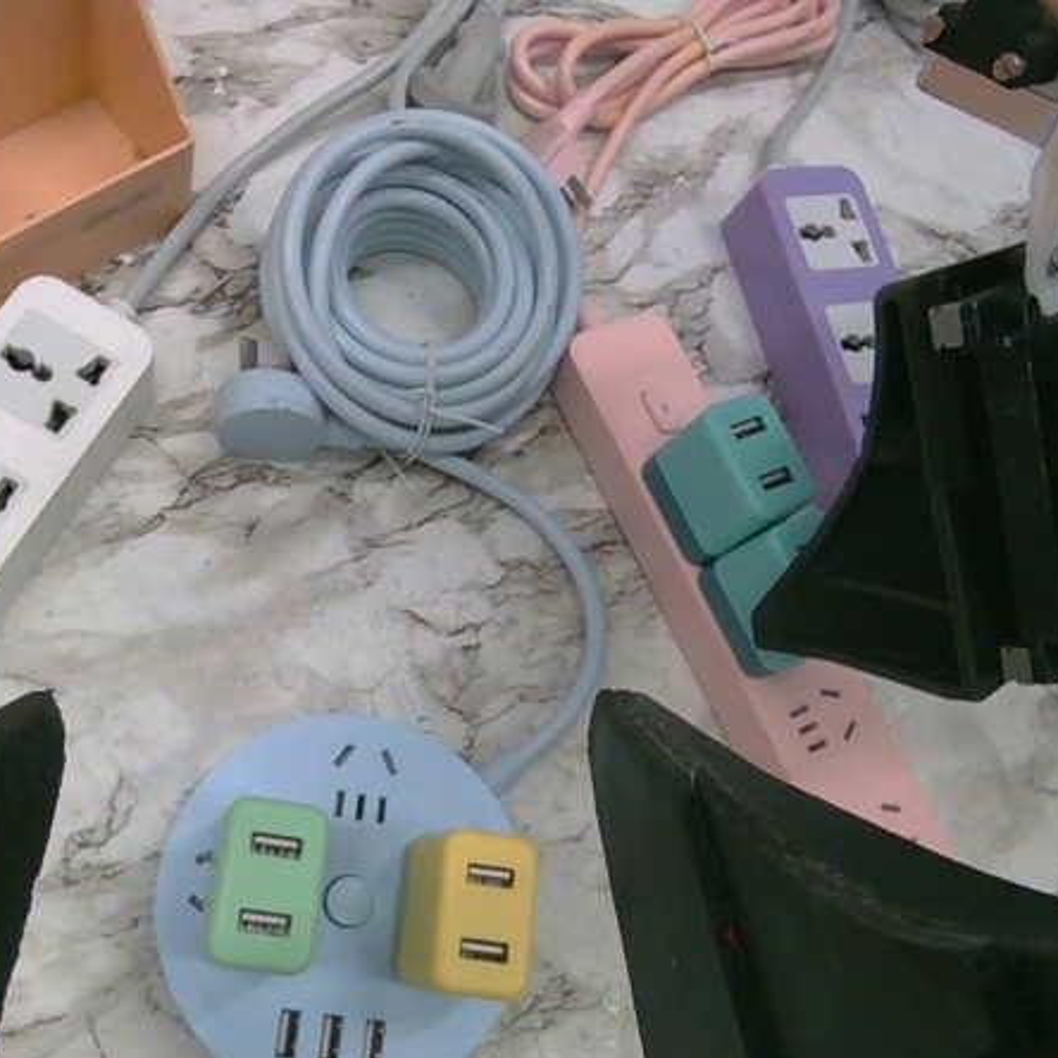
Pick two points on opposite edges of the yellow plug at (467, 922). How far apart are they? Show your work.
Physical size ≈ 3.9 cm
Edges: (461, 994), (476, 830)
Size in pixels = √((476 - 461)² + (994 - 830)²) = 165 px
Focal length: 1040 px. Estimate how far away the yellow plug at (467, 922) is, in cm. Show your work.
Distance from the camera = focal length · physical size / size in pixels = 1040 · 3.9 / 165 = 24.6 cm
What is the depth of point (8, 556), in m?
0.299
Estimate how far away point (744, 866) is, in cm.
9.1
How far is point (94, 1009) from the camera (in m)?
0.296
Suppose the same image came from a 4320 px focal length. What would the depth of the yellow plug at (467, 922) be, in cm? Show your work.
Distance from the camera = focal length · physical size / size in pixels = 4320 · 3.9 / 165 = 102.1 cm
